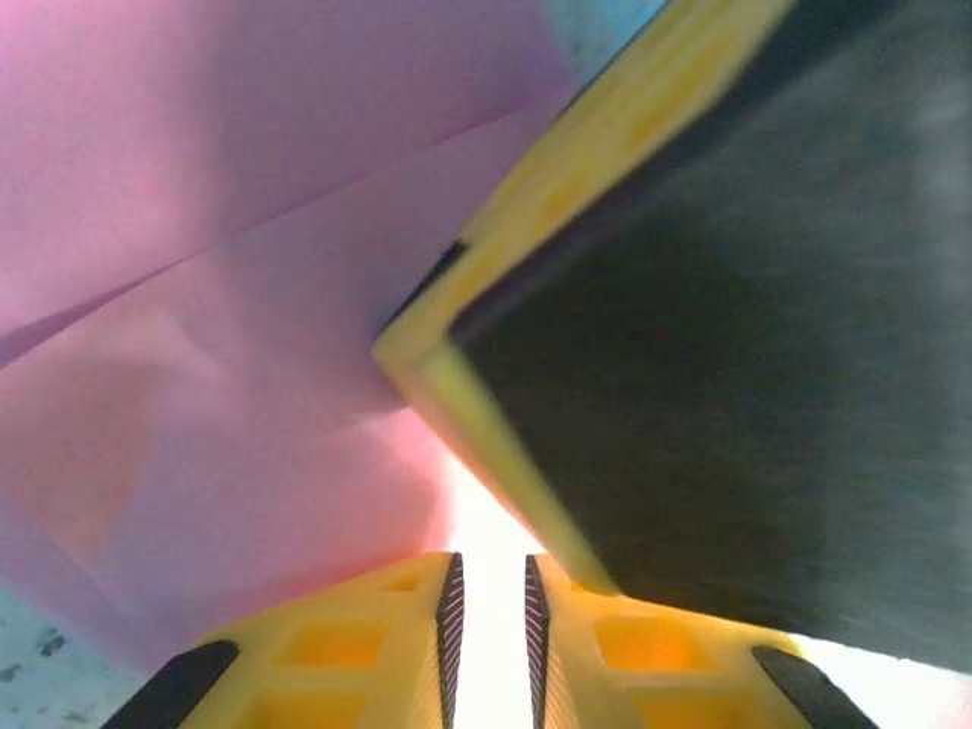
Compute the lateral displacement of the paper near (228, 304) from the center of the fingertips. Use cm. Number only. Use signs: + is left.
+3.2

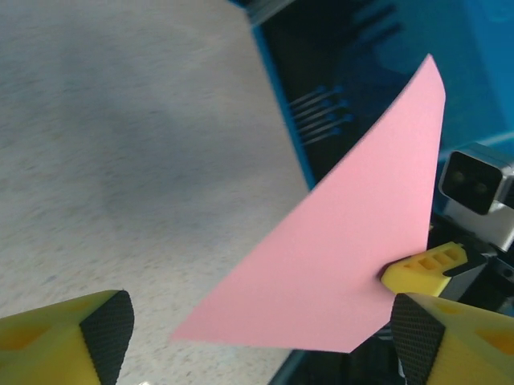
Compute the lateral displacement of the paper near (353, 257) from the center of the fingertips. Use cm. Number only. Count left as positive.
-5.7

